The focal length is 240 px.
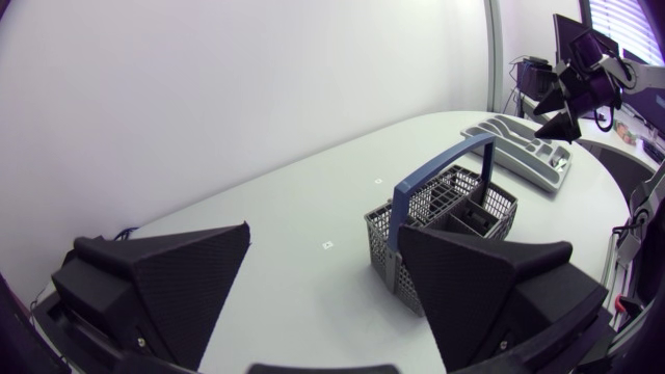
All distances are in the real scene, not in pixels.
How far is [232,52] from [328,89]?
0.335m

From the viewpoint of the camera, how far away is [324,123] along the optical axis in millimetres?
793

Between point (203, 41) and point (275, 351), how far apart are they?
72.0 cm

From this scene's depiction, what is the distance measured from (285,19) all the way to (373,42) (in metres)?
0.331

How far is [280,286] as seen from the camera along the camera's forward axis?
0.383m

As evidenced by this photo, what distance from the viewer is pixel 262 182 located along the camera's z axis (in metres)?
0.706

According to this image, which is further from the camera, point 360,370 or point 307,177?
point 307,177

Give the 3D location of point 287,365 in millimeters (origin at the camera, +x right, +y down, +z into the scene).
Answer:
(-51, 285, 252)

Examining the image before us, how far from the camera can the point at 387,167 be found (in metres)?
0.649

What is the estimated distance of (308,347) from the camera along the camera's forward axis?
0.906 feet

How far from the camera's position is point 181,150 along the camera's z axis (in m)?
0.609

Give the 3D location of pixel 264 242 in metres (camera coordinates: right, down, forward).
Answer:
(-0.127, 0.160, 0.486)

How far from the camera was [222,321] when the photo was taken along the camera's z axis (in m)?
0.325

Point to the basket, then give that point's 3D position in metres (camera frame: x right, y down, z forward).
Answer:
(457,213), at (0.217, 0.071, 0.330)

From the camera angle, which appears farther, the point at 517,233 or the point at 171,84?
the point at 171,84

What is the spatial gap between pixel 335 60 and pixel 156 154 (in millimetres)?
634

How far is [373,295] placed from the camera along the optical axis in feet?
1.106

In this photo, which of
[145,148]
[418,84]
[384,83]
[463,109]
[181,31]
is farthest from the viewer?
[463,109]
